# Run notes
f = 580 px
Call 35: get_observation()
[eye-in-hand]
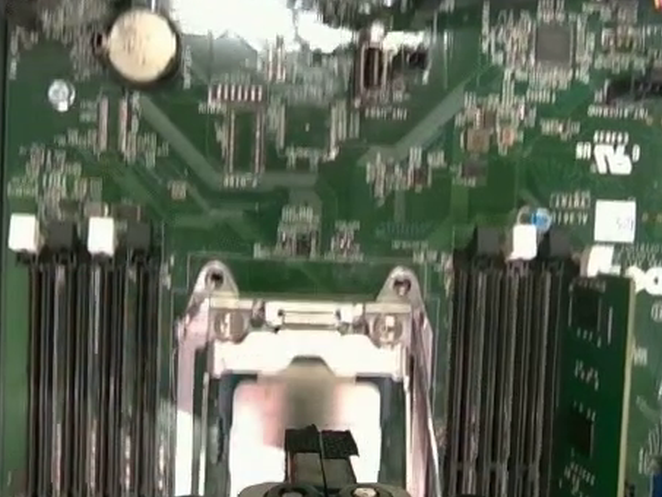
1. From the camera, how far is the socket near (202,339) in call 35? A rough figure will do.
The camera is 17 cm from the socket near (202,339) in call 35.
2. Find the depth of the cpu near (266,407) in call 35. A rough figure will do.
Estimated at 17 cm.
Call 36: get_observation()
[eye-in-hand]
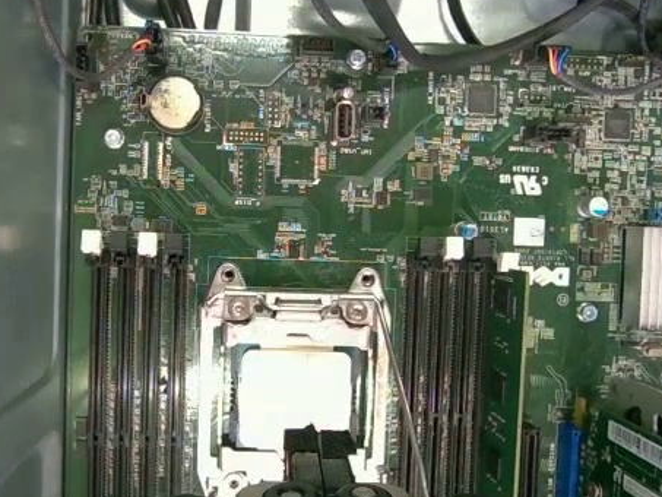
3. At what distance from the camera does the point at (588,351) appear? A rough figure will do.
Somewhere near 25 cm.
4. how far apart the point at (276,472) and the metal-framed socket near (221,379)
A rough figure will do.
roughly 4 cm
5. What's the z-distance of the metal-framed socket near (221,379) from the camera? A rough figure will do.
About 23 cm from the camera.
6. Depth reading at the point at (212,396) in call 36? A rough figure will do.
The depth is 23 cm.
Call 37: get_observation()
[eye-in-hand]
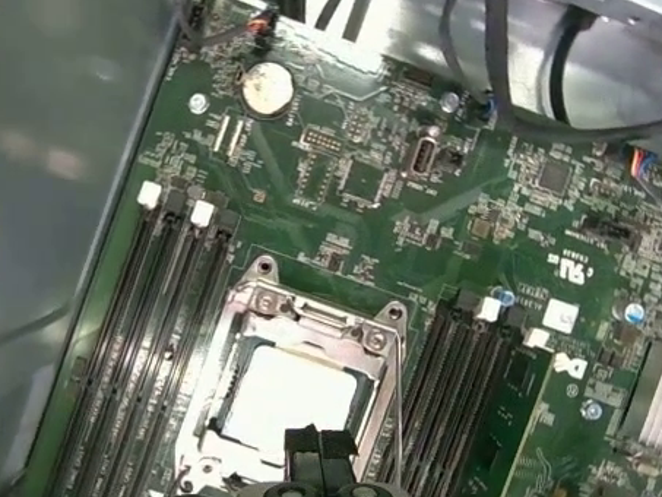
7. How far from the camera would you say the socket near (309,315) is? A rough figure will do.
About 23 cm.
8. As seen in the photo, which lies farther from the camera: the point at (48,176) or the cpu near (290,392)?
The cpu near (290,392) sits farther back.
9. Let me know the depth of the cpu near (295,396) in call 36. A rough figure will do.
Roughly 23 cm from the viewpoint.
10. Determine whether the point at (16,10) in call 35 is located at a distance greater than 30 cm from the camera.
No.
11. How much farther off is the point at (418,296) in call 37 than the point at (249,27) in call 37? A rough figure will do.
Estimated 3 cm.
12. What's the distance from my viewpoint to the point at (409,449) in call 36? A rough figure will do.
Maybe 24 cm.
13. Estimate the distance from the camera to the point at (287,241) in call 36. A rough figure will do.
Close to 23 cm.
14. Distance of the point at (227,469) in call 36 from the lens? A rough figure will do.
Estimated at 23 cm.
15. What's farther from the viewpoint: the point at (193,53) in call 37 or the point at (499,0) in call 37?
The point at (193,53) in call 37 is farther.
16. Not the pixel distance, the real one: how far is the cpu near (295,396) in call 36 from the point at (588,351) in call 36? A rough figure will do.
Around 13 cm.
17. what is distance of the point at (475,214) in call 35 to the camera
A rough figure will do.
It's 18 cm away.
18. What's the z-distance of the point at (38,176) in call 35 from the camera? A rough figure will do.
Estimated at 16 cm.
